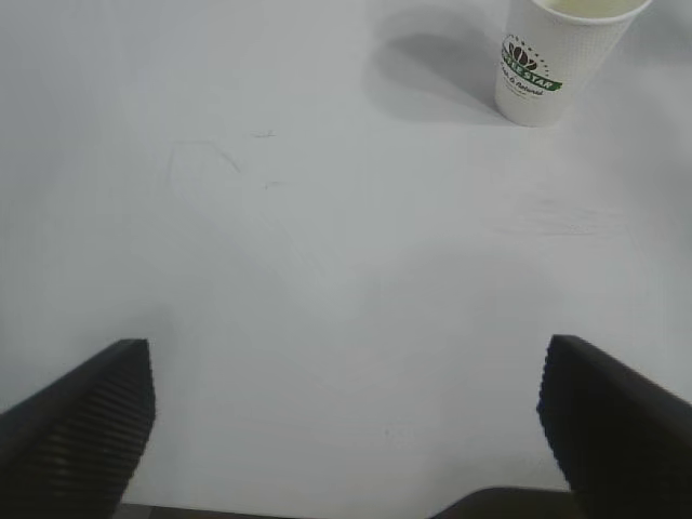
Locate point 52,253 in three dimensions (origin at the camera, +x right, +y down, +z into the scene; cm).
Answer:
(-20.3, 0.6, 38.1)

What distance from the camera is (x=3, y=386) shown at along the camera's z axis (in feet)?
1.128

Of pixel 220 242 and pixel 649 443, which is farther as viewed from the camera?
pixel 220 242

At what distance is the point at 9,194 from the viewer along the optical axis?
1.318ft

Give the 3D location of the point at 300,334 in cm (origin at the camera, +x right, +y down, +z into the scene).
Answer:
(-3.3, 5.7, 35.3)

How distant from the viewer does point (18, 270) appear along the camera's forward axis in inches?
14.82

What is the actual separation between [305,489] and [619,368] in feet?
0.827

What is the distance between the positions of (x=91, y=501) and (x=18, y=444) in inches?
0.99

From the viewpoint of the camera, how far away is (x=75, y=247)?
0.383 m

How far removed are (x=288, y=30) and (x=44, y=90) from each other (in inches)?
7.76

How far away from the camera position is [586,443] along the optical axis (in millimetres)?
105

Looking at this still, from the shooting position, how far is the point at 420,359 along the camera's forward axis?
34.5 centimetres

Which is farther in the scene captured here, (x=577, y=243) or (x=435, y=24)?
(x=435, y=24)

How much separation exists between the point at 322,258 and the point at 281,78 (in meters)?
0.160

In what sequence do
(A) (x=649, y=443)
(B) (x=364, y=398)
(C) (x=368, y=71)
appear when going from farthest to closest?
(C) (x=368, y=71) > (B) (x=364, y=398) > (A) (x=649, y=443)

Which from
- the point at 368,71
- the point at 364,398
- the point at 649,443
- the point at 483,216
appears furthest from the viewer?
the point at 368,71

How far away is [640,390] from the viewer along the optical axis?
0.310ft

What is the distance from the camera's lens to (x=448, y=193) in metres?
0.394

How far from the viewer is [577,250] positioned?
0.373m

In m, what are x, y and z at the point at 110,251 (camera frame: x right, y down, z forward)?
(-0.164, 0.005, 0.381)

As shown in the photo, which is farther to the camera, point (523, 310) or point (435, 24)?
point (435, 24)

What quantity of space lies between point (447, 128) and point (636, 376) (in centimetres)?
33.7

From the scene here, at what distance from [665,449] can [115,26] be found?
504 mm
